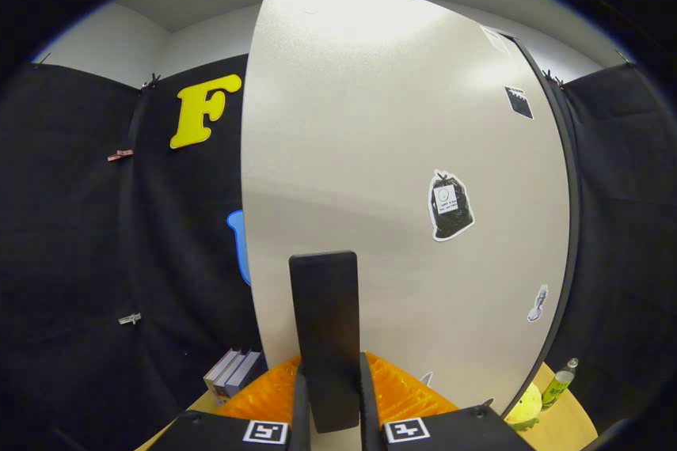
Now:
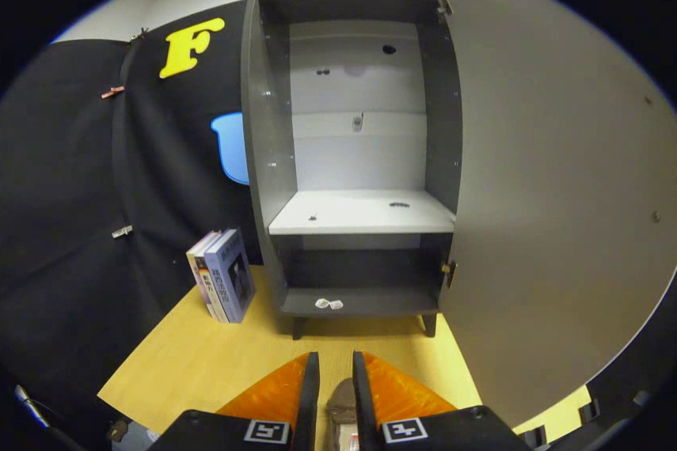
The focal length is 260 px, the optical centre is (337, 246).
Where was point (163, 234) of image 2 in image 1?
[172, 325]
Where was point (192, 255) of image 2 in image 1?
[210, 380]
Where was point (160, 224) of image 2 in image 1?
[169, 315]
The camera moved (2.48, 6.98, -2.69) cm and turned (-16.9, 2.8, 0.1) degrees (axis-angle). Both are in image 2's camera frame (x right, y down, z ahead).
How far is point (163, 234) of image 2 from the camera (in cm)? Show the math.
Match in image 1: (172, 325)
Lens distortion: too large to triangulate
Depth ≈ 38.1 cm
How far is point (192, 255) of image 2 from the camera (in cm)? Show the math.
Match in image 1: (210, 380)
Lens distortion: too large to triangulate
Depth ≈ 23.1 cm
